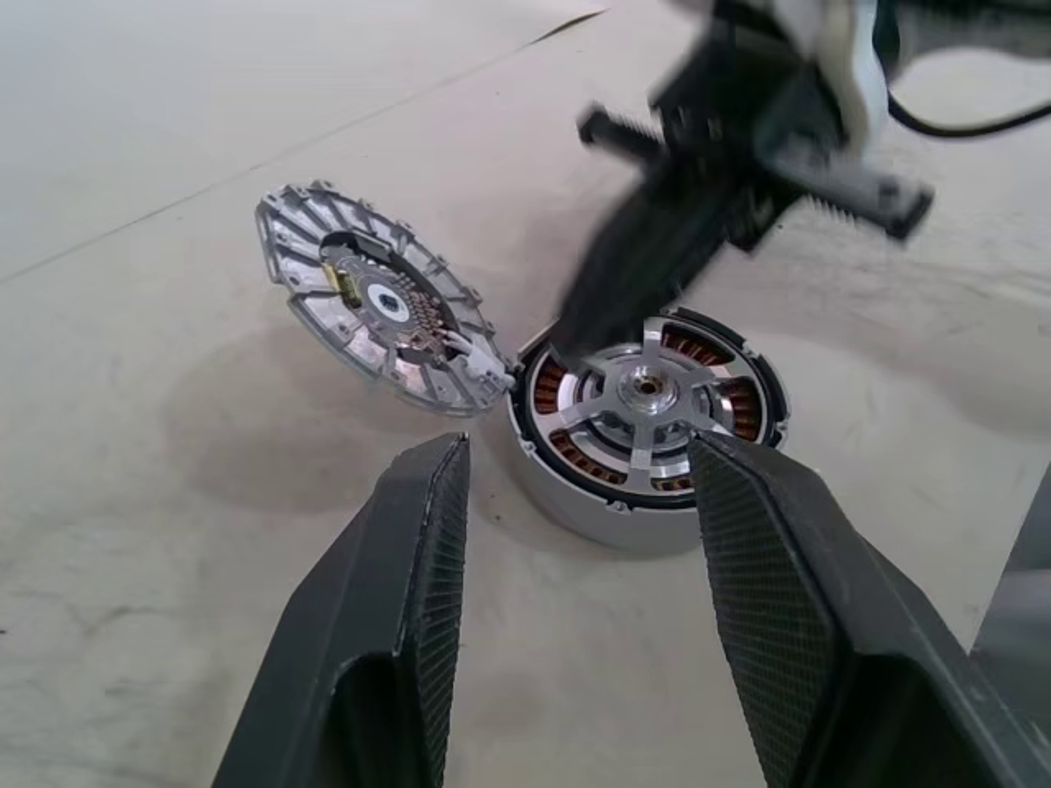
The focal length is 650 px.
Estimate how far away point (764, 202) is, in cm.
18.1
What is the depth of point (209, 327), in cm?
23.0
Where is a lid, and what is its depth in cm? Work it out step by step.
Position in the image: (370, 291)
Edge pixels: (271, 194), (492, 405)
Size in pixels = √((492 - 271)² + (405 - 194)²) = 306 px
Actual size ≈ 8.0 cm
Distance from the camera = focal length · actual size / size in pixels = 650 · 8.0 / 306 = 17.0 cm
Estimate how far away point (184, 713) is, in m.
0.152
